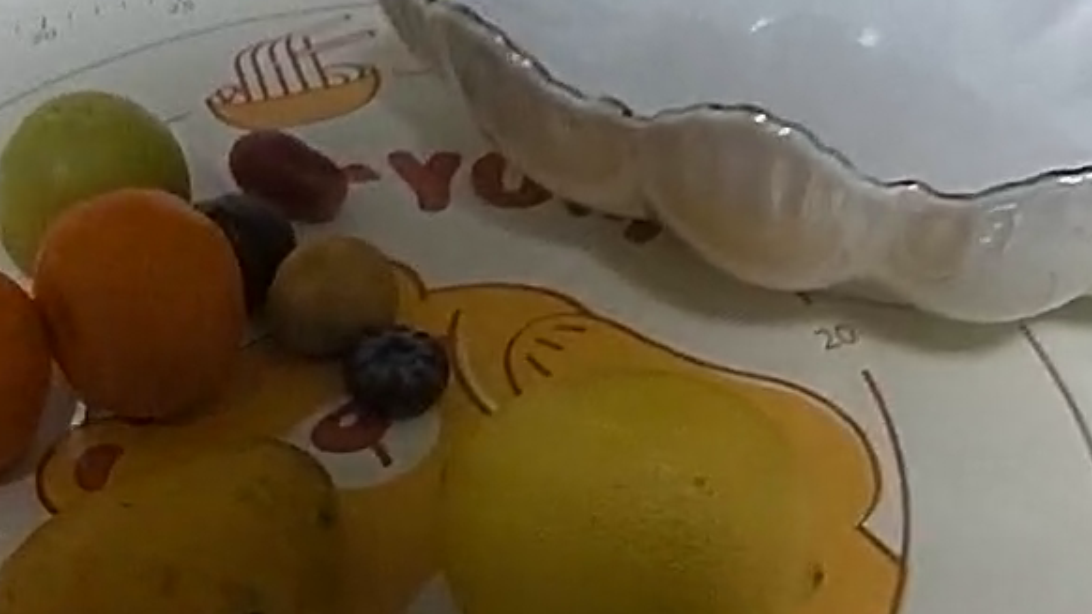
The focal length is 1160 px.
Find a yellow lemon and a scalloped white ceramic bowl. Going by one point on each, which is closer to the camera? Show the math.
Yellow lemon: pixel (627, 524), depth: about 17.2 cm
Scalloped white ceramic bowl: pixel (886, 49), depth: about 36.5 cm
Comparison: 17.2 < 36.5
Closer: yellow lemon
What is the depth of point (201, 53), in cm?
35.5
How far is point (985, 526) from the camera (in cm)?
22.4
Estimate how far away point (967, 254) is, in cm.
21.0
